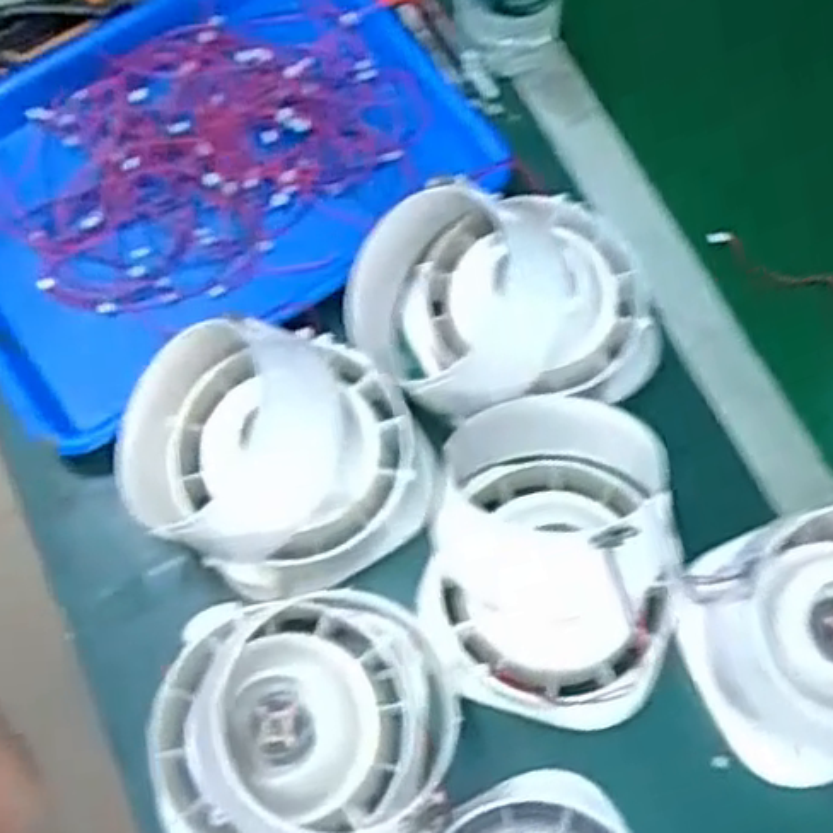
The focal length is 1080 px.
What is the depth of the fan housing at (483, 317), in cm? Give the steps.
Edge pixels: (343, 301), (651, 303)
Actual span ≈ 17.9 cm
Span in pixels = √((651 - 343)² + (303 - 301)²) = 308 px
Distance = focal length × actual span / span in pixels = 1080 × 17.9 / 308 = 62.8 cm
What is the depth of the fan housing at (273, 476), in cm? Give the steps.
Edge pixels: (114, 460), (435, 460)
Actual span ≈ 17.8 cm
Span in pixels = 435 - 114 = 321 px
Distance = focal length × actual span / span in pixels = 1080 × 17.8 / 321 = 59.9 cm
